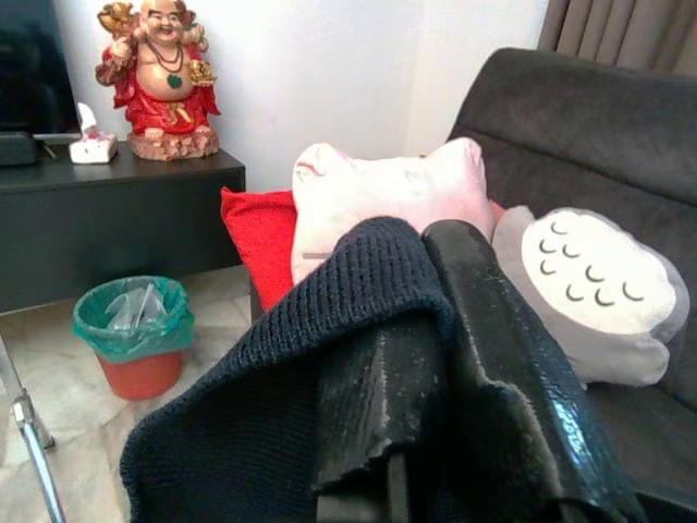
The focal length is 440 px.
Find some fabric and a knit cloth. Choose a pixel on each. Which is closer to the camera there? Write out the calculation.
Fabric: pixel (259, 220), depth ≈ 84.7 cm
Knit cloth: pixel (225, 452), depth ≈ 8.0 cm
Compare the depths: 8.0 < 84.7
Closer to the camera: knit cloth
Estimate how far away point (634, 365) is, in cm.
60.0
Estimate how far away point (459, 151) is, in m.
0.826
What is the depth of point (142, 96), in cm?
123.9
